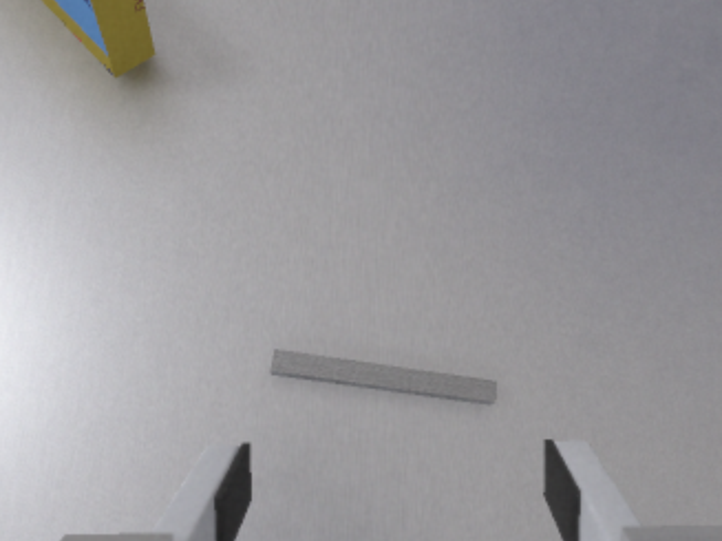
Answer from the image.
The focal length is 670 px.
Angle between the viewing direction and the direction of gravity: 20 deg
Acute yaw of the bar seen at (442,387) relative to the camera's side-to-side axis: 7 deg
